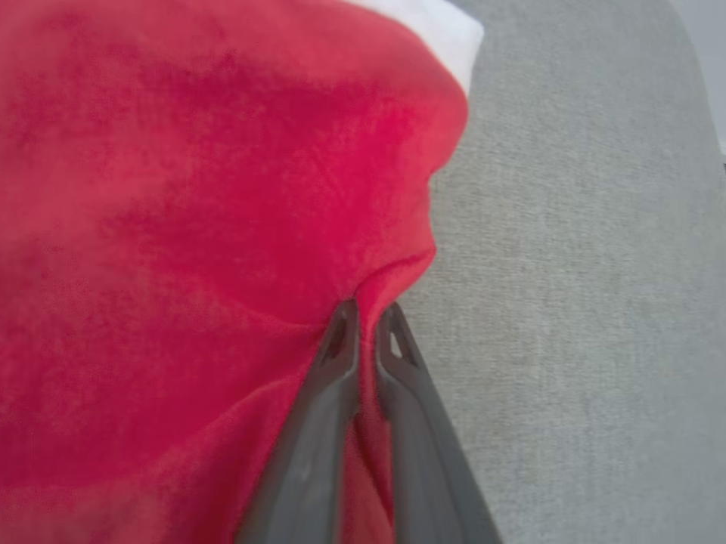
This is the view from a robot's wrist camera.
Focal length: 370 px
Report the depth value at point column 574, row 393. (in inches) about 5.0 in
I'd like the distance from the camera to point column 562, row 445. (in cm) about 12.0 cm
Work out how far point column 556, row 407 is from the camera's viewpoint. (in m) about 0.123 m
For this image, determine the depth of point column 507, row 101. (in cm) about 14.3 cm
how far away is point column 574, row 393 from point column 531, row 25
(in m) about 0.152 m
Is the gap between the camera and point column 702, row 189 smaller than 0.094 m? no
